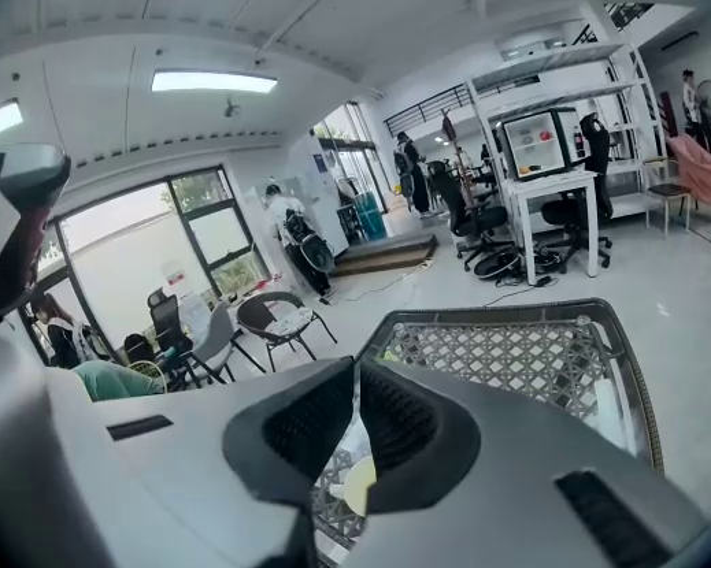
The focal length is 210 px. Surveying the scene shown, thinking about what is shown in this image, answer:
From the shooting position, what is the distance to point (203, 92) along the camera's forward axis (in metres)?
1.34

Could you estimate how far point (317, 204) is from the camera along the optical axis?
3.42m

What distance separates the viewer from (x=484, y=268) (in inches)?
65.80

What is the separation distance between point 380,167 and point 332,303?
4.78 metres

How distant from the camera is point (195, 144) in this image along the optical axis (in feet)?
6.89

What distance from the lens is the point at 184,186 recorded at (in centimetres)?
236.1

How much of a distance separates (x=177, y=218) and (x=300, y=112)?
100.96 inches

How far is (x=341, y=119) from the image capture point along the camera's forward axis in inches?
194.17

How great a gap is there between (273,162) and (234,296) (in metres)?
2.43

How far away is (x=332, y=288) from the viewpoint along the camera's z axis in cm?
297.0

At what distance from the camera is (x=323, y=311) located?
2.41m

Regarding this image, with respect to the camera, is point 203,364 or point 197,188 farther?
point 197,188

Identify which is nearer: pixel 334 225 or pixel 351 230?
pixel 334 225

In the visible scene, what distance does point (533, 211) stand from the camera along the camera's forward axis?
6.156 ft

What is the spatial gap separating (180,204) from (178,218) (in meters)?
0.20

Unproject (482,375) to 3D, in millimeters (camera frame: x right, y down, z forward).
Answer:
(253, 190, 364)

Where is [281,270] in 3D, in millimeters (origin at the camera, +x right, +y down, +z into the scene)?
(-1150, -200, 3115)

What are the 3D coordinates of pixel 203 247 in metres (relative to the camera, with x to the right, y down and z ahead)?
(-2.254, -0.496, 2.640)

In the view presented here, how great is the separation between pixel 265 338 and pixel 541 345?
4.855 feet

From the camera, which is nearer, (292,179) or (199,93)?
(199,93)

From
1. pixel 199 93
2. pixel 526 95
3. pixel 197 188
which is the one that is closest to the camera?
pixel 199 93

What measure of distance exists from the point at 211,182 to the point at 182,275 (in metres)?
1.71

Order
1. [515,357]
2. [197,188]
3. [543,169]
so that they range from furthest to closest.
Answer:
[197,188]
[543,169]
[515,357]
